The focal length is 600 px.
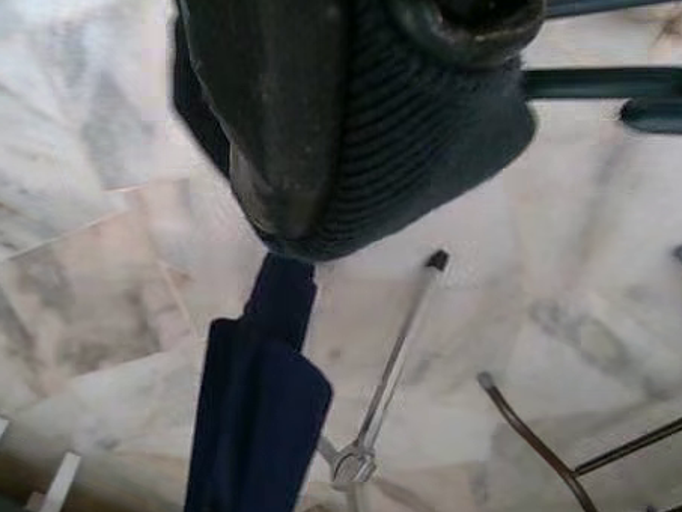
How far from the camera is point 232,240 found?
0.985 metres

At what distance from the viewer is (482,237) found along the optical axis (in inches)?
38.25

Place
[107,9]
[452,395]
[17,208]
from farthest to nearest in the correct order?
[452,395], [17,208], [107,9]

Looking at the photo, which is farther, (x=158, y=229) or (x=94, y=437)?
(x=94, y=437)

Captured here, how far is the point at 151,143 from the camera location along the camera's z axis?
887 millimetres

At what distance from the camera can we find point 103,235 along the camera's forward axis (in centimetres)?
98.9

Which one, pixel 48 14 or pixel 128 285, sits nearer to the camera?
pixel 48 14

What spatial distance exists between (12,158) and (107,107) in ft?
0.632

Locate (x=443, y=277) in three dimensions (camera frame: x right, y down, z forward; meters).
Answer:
(0.168, 0.037, 1.015)

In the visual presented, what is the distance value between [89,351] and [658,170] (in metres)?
1.039

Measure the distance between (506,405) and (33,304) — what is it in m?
0.894

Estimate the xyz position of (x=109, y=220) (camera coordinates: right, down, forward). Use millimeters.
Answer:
(-384, -59, 970)

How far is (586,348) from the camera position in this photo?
1096mm

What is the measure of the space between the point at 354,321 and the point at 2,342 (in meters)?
0.711

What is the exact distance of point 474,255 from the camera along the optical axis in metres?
0.991

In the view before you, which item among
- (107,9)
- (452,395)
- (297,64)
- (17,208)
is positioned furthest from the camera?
(452,395)

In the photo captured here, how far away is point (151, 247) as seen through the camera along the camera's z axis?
3.285 ft

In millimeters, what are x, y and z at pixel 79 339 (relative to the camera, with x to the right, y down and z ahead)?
(-515, 165, 1138)

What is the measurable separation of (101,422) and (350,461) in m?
0.698

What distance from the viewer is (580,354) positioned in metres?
1.106

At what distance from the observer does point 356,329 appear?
1088 millimetres

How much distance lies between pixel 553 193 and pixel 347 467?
1.661ft

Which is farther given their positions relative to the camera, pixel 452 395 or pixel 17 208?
pixel 452 395
